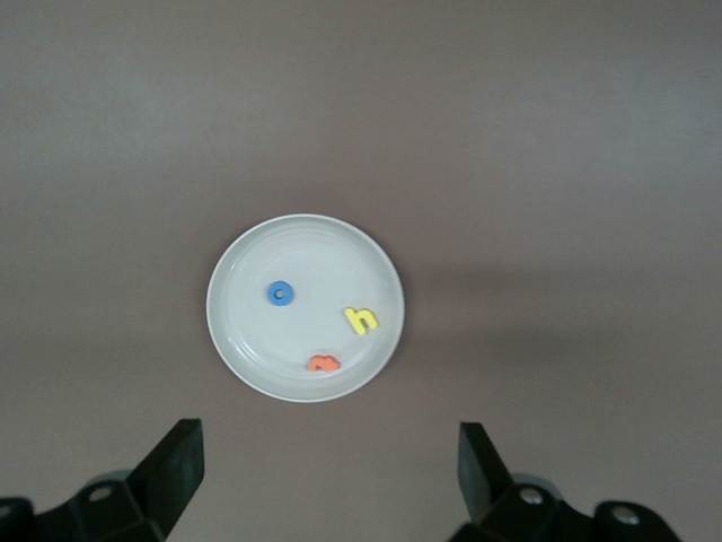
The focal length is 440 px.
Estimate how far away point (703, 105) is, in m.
0.445
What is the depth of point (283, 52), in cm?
41.5
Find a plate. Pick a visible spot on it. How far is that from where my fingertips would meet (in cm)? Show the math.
Where the fingertips would meet: at (335, 431), depth ≈ 16.4 cm
Plate: at (305, 304), depth ≈ 46.3 cm
Ahead = object depth − fingertip depth = 46.3 − 16.4 = 29.9 cm
Right of the fingertips ≈ -5.1 cm
Down from the fingertips ≈ -2.6 cm
Total distance = √(ahead² + right² + down²) = √(29.9² + (-5.1)² + (-2.6)²) = 30.4 cm
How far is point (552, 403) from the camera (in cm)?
50.6
